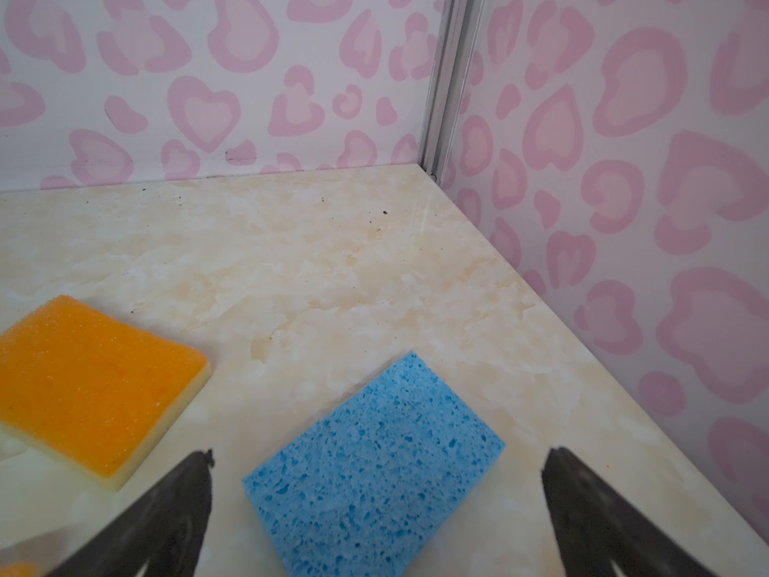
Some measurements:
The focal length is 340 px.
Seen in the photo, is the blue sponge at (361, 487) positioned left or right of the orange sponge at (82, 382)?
Right
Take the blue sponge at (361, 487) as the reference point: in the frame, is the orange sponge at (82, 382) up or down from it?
Up
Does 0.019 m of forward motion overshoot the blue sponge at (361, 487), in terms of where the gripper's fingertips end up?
Nope
